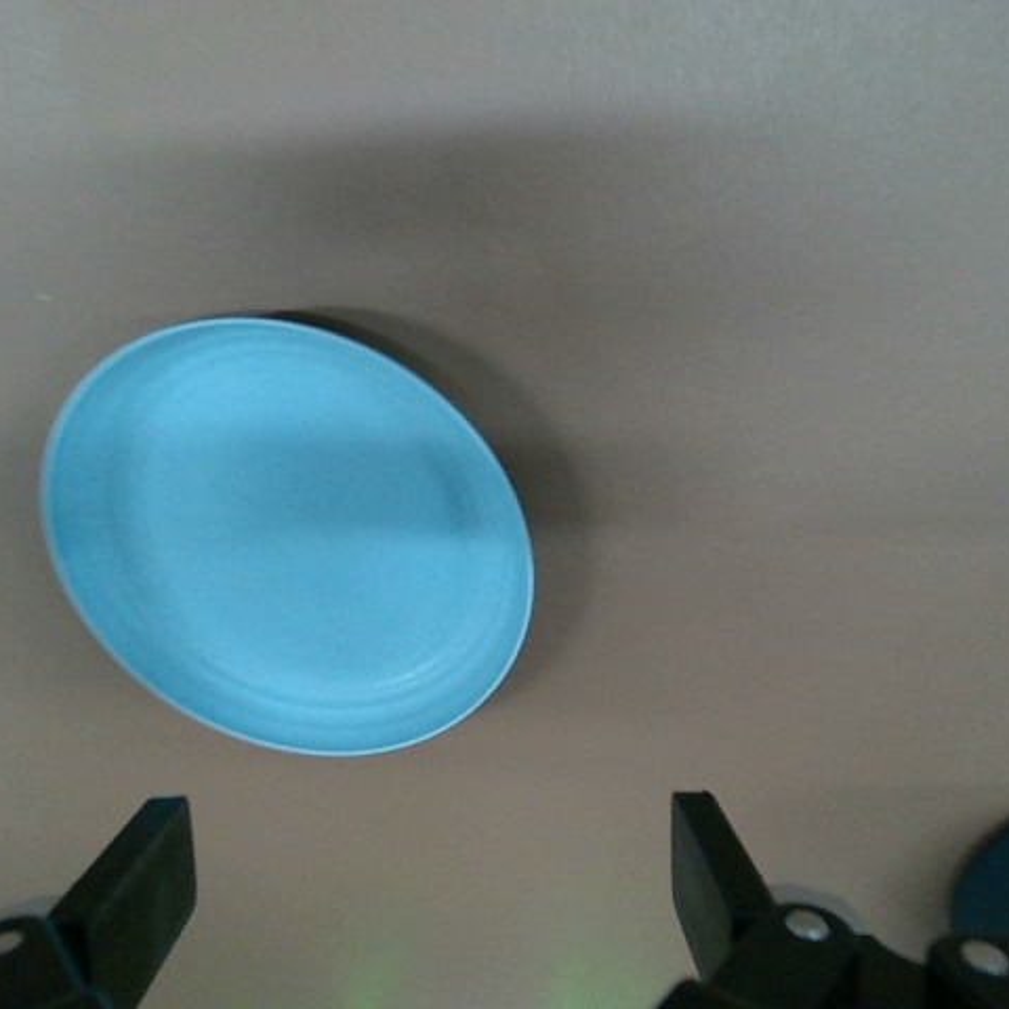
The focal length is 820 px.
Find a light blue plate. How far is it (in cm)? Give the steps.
Pixel: (289, 537)
Opposite edges: (57, 420), (517, 650)
Apparent span = √((517 - 57)² + (650 - 420)²) = 514 px
Actual span ≈ 20.2 cm
Distance from the camera = focal length · actual span / apparent span = 820 · 20.2 / 514 = 32.2 cm
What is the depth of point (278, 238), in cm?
29.0
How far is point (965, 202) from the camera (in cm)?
25.1
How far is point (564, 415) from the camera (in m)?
0.304
